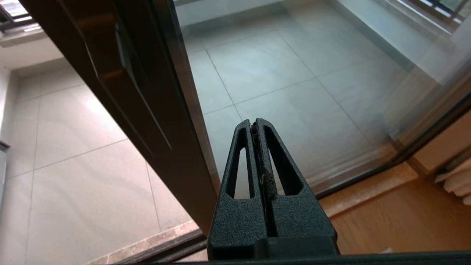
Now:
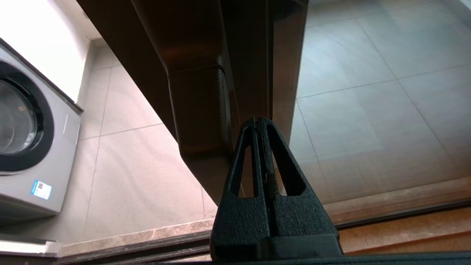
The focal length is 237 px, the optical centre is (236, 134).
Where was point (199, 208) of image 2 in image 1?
[154, 222]
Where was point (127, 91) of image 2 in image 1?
[62, 119]
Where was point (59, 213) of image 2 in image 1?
out of view
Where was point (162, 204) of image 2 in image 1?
[114, 226]
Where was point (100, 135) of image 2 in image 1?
[34, 170]
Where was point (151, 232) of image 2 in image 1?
[104, 258]
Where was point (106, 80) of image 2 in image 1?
[35, 111]
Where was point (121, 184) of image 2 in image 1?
[65, 215]
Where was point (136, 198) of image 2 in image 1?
[84, 226]
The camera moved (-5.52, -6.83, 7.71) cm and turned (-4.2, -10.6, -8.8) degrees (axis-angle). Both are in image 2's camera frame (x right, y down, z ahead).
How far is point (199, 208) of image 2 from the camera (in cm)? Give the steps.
Same point in image 1: (154, 222)
Lens distortion: small
Without the rotation = (154, 222) rotated by (4.2, 10.6, 8.8) degrees = (192, 190)
Disparity in y = 190 - 208 = -18 px
Pixels from centre = 190 - 134 = 56 px
Depth = (focal length * move down - pixels from centre * move ahead) / disparity = (237 * (-6.83) - 56 * 7.71) / (-18) = (-1618.71 - 431.76) / (-18) = -2050.47 / (-18) = 113.9 cm
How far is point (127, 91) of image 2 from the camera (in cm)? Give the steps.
Same point in image 1: (62, 119)
Lens distortion: small
Without the rotation = (62, 119) rotated by (4.2, 10.6, 8.8) degrees = (126, 83)
Disparity in y = 83 - 91 = -8 px, too small to triangulate
Depth: about 155.2 cm
